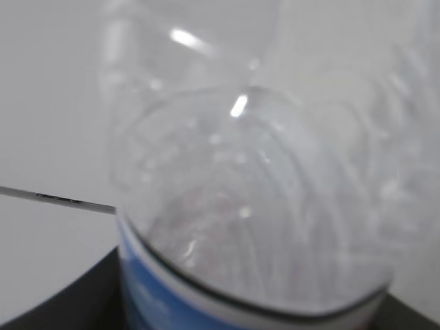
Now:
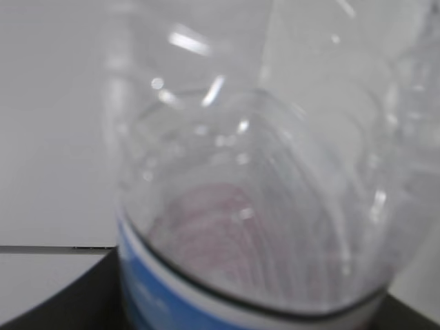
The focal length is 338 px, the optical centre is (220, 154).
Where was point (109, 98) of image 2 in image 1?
[104, 56]
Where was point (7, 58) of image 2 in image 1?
out of view
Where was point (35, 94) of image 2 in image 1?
[27, 35]
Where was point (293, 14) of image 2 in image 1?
[307, 12]
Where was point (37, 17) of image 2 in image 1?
out of view
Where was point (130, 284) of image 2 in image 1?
on the gripper
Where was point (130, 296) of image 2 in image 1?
on the gripper
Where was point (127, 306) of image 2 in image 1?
on the gripper
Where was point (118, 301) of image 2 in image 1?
on the gripper
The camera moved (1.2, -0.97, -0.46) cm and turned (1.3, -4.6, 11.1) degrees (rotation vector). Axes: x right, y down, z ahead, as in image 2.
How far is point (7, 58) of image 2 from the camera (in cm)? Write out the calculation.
Match in image 1: out of view, so can't triangulate
Estimated depth ≈ 33.7 cm
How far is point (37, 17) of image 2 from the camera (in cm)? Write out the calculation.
Match in image 1: out of view, so can't triangulate
Estimated depth ≈ 34.3 cm
